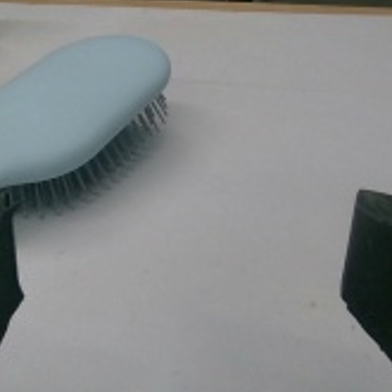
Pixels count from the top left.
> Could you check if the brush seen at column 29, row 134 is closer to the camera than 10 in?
yes
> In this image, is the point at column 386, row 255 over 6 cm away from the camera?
yes
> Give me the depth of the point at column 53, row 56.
Estimated at 25.4 cm.
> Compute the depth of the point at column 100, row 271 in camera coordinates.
It's roughly 19.4 cm from the lens.
